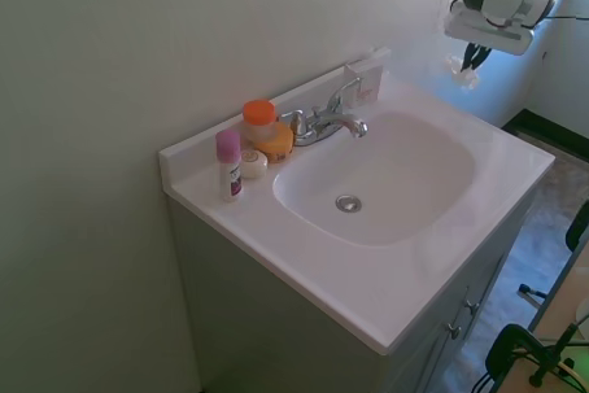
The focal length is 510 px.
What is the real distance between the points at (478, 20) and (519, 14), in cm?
15.8
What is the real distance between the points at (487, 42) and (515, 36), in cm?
6.2
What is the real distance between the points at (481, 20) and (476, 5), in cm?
16.4
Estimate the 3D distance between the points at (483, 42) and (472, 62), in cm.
6.5
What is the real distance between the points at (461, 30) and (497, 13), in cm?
17.1
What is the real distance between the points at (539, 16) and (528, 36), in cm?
16.9
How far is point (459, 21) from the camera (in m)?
1.100
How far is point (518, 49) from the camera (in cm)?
115.0
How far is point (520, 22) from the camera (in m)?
0.972
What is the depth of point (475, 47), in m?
1.159
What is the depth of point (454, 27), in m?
1.113
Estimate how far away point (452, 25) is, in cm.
110.8
